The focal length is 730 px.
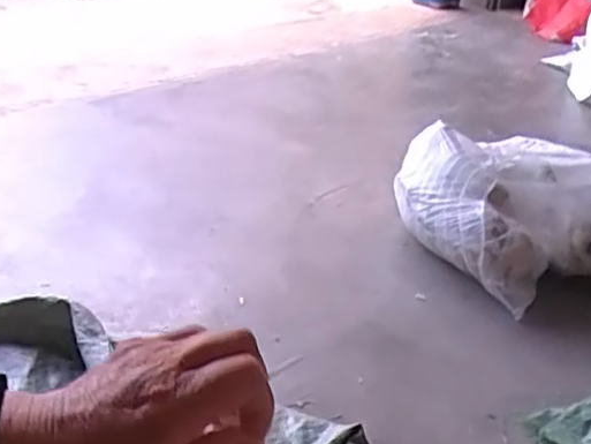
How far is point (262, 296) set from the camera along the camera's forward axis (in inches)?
53.22

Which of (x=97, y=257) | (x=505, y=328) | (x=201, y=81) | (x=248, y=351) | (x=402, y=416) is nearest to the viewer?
(x=248, y=351)

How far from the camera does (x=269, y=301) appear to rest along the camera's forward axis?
134.1 cm

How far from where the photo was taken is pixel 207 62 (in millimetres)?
2770

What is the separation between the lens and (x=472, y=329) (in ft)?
4.133

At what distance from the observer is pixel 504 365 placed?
1.178m

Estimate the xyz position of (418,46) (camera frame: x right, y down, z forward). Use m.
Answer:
(0.459, -0.649, 2.713)

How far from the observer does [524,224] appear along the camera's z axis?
51.84 inches

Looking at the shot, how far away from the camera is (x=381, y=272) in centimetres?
139.3

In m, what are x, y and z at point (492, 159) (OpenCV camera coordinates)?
(0.386, -0.122, 1.411)

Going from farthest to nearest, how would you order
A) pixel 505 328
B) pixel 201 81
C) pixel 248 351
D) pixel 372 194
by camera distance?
pixel 201 81
pixel 372 194
pixel 505 328
pixel 248 351

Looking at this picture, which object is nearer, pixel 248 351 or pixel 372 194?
pixel 248 351

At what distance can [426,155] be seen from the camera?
56.43 inches

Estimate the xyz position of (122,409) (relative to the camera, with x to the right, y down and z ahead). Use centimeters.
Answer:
(-7.7, 8.4, 32.6)

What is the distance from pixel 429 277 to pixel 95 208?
0.714m

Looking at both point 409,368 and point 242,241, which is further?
point 242,241

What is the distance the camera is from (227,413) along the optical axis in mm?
339

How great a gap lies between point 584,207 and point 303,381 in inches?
25.03

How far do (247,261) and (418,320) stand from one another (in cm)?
36.2

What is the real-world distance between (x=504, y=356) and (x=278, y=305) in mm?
410

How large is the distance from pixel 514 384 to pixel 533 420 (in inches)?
3.10

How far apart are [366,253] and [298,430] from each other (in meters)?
0.526

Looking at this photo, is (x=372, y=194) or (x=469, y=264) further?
(x=372, y=194)
